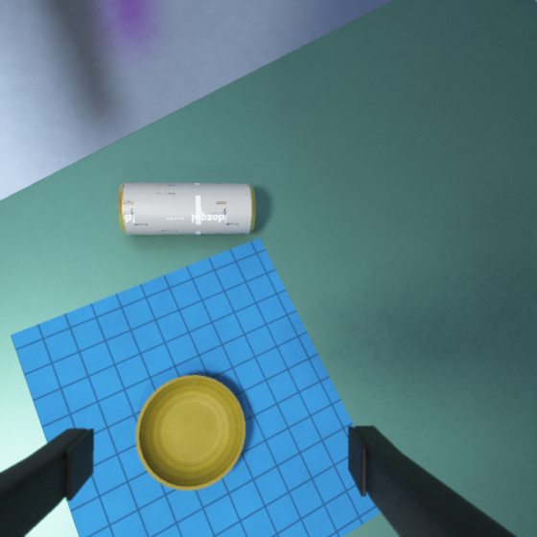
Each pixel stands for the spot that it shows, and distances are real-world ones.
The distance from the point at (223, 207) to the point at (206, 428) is 21.3 centimeters.
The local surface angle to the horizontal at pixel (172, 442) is 0°.
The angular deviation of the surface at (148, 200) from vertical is 81°.
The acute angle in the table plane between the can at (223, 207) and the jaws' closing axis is 5°.
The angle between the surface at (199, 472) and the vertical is 50°.
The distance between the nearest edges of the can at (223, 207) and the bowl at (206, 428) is 14.3 centimeters.
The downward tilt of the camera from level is 69°.
